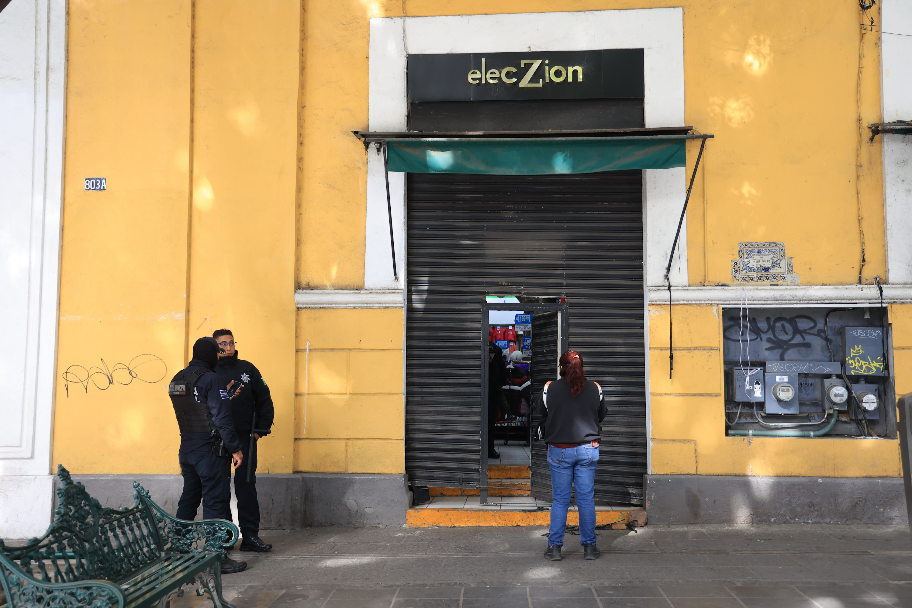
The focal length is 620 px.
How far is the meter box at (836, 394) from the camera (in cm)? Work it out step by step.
Opposite edges: (836, 378), (836, 409)
Physical size ≈ 32.3 cm
Size in the image = 409 - 378 = 31 px
Distance from the camera = focal length * physical size / size in the image = 620 * 32.3 / 31 = 646.0 cm
